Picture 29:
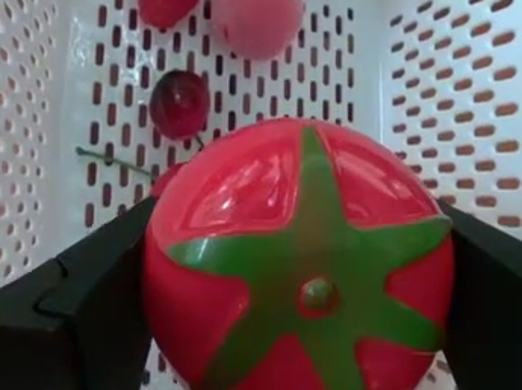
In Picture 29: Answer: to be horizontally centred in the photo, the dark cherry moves right.
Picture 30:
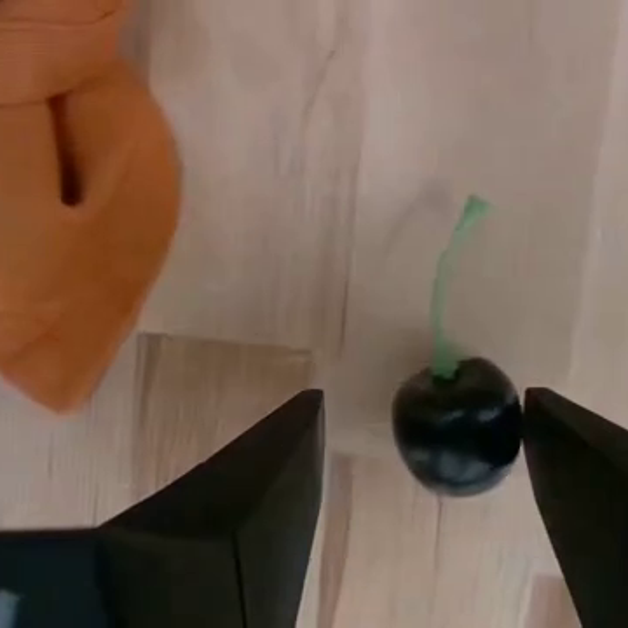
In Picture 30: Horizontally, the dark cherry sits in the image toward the right.
